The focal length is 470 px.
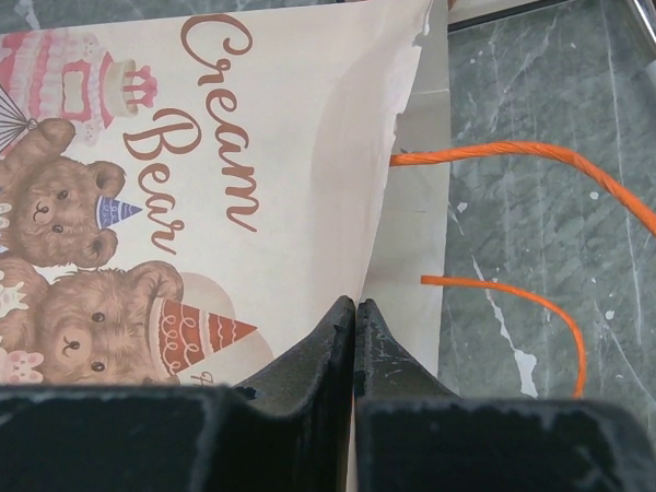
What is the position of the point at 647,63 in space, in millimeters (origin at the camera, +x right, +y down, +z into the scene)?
(262, -150, 361)

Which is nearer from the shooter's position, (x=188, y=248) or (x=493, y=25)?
(x=188, y=248)

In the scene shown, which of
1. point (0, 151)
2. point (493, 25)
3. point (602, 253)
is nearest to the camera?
point (0, 151)

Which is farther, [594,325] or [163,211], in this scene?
[594,325]

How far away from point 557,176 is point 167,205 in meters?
0.29

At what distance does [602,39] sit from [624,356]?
0.27 m

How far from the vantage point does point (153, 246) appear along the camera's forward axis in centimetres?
30.1

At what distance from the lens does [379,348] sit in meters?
0.10

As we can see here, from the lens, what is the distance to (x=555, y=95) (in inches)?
14.56

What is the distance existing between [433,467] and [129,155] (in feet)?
1.05

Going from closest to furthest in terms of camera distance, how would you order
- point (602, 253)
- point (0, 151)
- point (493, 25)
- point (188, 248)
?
point (188, 248) < point (0, 151) < point (602, 253) < point (493, 25)

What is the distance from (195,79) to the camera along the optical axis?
312 millimetres

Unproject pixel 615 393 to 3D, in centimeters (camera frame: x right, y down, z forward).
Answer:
(21.6, 11.1, 33.1)

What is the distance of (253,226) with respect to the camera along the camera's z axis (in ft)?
0.95

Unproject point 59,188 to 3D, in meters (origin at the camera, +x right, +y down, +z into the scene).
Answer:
(-0.169, -0.036, 0.316)

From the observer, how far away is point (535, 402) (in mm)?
32

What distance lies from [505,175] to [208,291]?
9.21 inches

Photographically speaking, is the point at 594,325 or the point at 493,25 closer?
the point at 594,325

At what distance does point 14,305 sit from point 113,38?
18.3 centimetres

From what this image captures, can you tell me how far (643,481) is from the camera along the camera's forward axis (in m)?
0.03

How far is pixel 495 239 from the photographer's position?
34.6 cm

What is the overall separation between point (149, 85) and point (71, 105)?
54 millimetres

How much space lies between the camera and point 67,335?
29.4 centimetres
